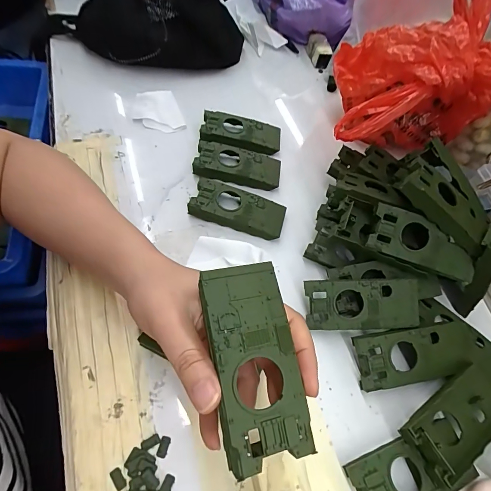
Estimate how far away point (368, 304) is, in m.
0.305
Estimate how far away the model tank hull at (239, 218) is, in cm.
36.8
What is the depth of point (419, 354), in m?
0.290
